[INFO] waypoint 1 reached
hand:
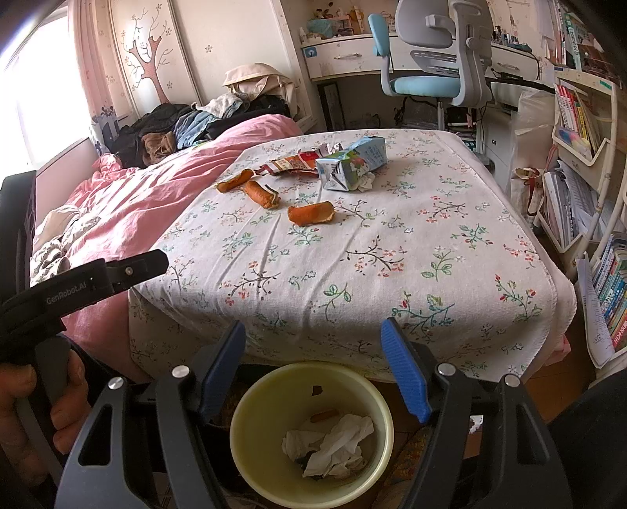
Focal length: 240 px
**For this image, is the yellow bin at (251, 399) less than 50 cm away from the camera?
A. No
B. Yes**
B.

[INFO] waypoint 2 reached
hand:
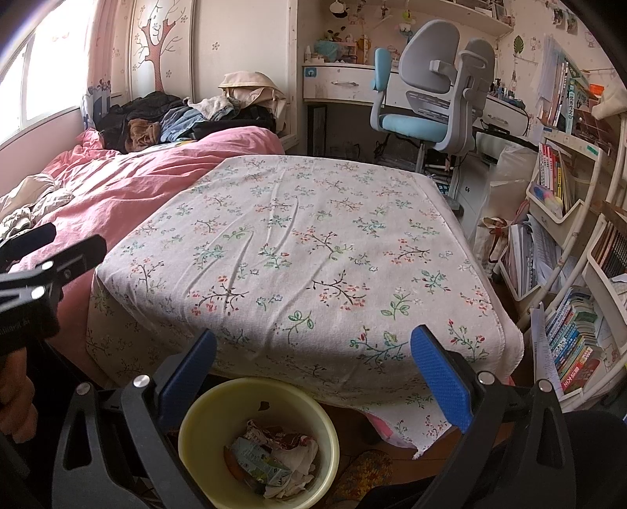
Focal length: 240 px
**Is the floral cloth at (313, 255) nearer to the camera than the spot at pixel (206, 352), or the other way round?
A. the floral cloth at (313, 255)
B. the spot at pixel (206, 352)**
B.

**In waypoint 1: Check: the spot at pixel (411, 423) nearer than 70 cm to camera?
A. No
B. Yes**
B.

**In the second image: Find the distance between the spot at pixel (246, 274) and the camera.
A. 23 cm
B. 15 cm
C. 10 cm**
A.

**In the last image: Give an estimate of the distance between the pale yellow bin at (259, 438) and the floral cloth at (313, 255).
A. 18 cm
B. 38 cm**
B.

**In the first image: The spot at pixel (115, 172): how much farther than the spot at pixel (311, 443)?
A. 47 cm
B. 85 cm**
A.

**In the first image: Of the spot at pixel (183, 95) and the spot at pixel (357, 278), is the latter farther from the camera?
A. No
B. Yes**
A.

